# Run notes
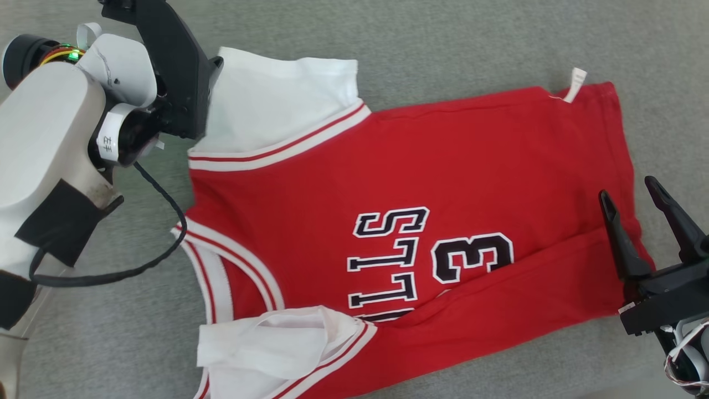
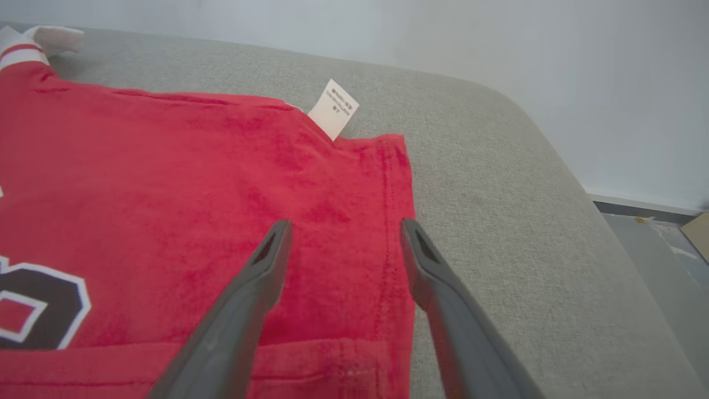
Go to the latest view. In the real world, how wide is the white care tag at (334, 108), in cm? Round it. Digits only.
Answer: 2
